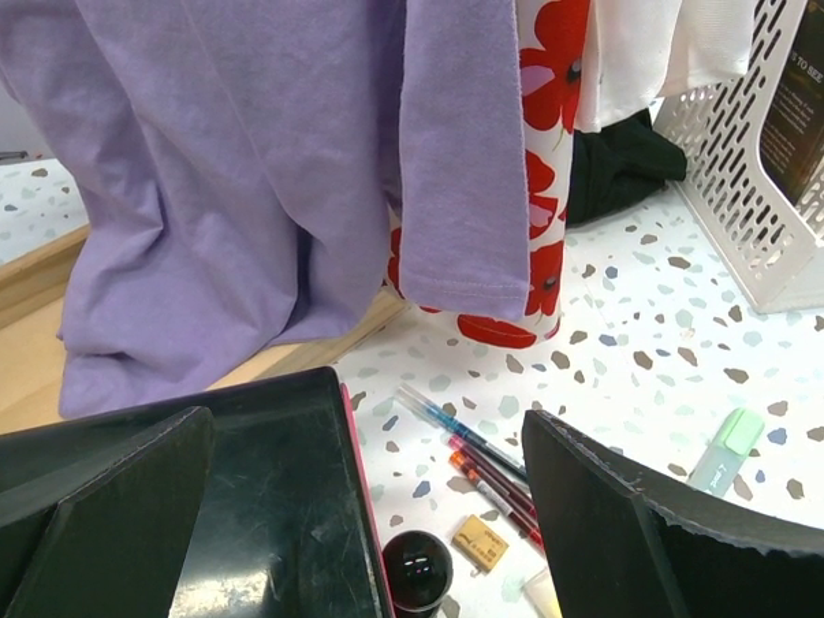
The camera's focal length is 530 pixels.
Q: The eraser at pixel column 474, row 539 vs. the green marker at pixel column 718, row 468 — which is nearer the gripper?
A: The eraser.
